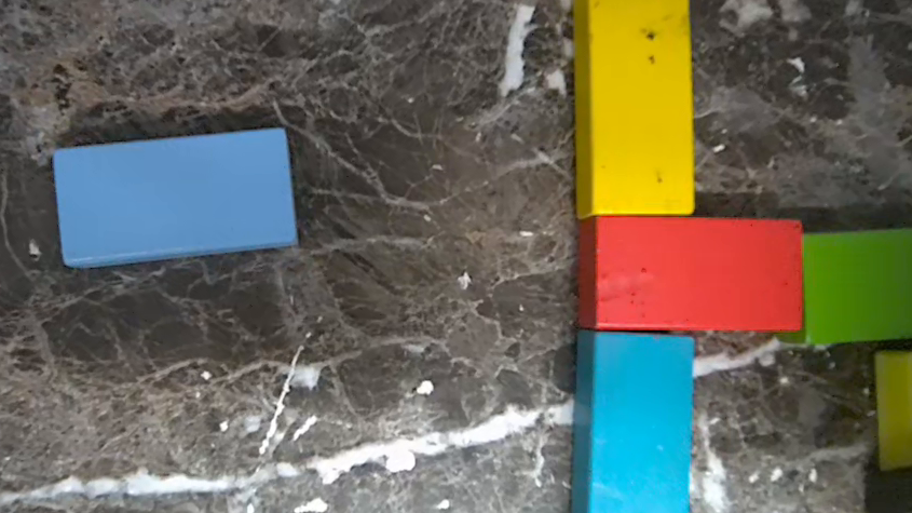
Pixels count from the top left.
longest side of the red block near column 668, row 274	6 centimetres
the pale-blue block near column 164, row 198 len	6 centimetres
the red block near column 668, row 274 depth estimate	20 centimetres
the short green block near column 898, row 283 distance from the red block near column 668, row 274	7 centimetres
